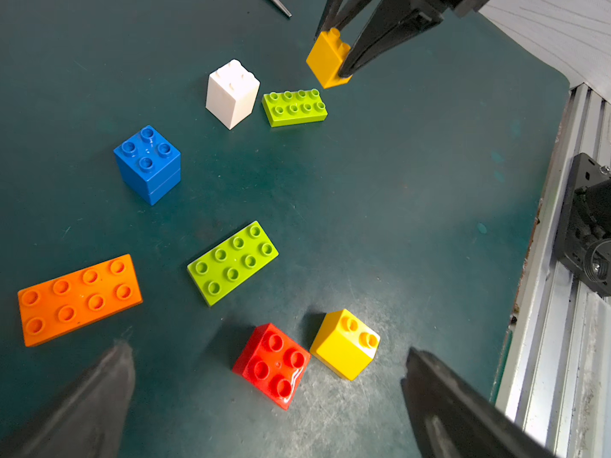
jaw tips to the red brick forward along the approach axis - 1.8 in.
